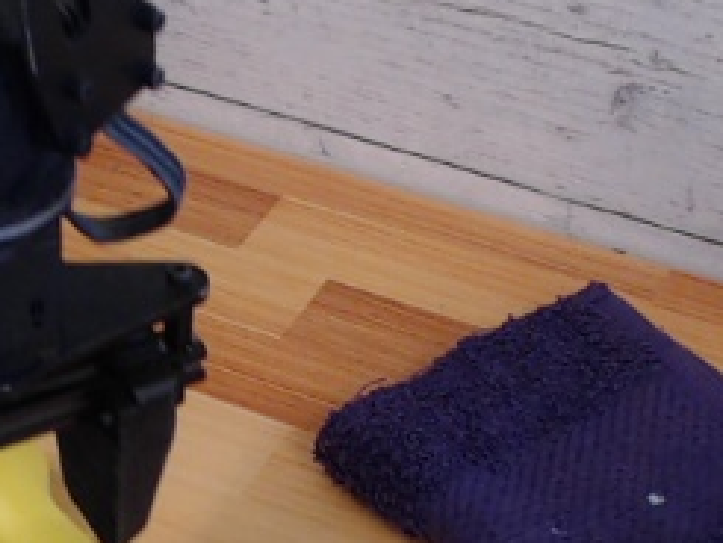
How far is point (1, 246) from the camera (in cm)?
32.1
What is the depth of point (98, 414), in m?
0.393
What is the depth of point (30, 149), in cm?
31.9
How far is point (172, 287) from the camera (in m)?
0.379
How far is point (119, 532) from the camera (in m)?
0.410
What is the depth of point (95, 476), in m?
0.409
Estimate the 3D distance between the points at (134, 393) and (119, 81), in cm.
8.0
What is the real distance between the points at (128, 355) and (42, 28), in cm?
10.4
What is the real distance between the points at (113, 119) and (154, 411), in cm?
7.7
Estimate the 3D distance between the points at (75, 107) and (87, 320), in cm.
6.7
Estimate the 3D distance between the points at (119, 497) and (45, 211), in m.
0.094
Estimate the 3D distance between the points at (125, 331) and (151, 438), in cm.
2.9
